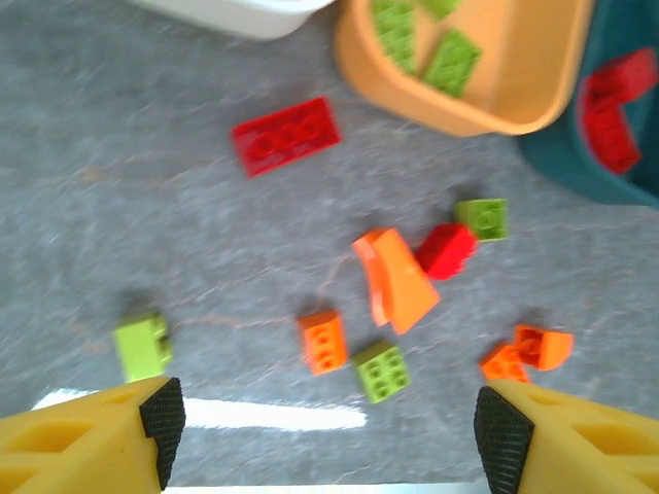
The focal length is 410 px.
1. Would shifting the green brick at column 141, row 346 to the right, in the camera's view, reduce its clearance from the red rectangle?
yes
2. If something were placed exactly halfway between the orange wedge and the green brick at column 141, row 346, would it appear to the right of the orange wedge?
no
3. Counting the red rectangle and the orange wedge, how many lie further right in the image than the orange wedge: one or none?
none
